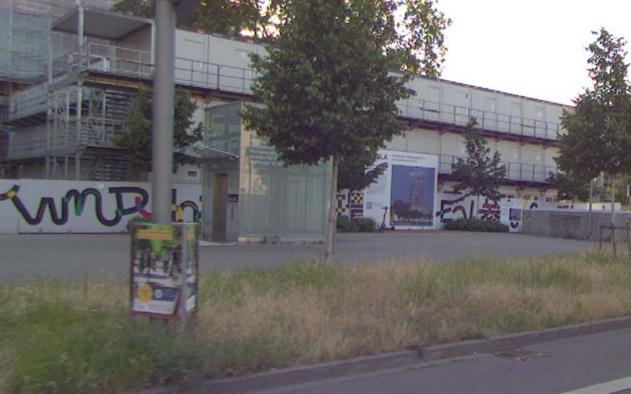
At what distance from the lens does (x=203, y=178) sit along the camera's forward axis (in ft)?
78.3

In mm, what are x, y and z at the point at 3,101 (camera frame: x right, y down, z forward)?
(-26302, -7827, 63637)

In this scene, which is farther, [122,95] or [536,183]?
[536,183]

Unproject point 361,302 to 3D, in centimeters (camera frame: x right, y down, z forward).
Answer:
(63, 136, 915)

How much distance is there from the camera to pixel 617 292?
10.7 meters

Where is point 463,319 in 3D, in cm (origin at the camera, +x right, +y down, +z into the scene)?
(172, 138, 789)

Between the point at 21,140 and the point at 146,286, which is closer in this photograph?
the point at 146,286

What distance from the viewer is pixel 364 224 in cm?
3304

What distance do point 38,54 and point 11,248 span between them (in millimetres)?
51387

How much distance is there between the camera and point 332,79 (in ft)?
40.6

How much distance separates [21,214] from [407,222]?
18.2 m

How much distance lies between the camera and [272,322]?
7.83m

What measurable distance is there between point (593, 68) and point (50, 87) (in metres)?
24.1

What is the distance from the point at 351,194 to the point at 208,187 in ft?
34.8

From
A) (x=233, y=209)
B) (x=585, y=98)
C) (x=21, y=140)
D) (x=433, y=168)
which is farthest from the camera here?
(x=21, y=140)

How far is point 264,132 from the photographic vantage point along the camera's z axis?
494 inches

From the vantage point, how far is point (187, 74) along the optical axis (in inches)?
1256

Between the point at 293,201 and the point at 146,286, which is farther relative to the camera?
the point at 293,201

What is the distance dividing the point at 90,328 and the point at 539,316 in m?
5.26

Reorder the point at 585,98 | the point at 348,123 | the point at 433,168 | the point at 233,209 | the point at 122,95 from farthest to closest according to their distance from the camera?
1. the point at 433,168
2. the point at 122,95
3. the point at 233,209
4. the point at 585,98
5. the point at 348,123

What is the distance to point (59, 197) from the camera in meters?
28.7

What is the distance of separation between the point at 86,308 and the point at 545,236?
995 inches

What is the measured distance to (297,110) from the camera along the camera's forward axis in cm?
1212
